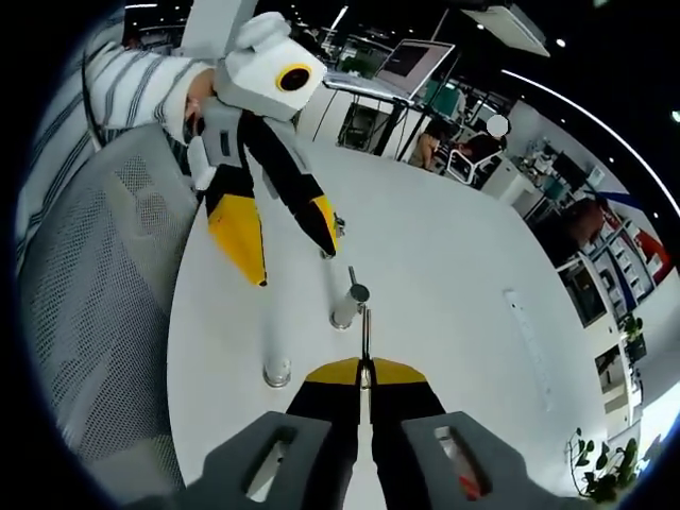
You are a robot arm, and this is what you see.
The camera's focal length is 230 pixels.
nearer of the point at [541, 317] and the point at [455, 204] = The point at [541, 317].
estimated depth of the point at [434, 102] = 55.7 inches.
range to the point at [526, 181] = 98.1 inches.
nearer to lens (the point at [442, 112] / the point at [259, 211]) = The point at [259, 211].
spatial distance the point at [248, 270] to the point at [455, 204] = 23.8 inches.
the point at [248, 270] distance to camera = 4.1 inches.
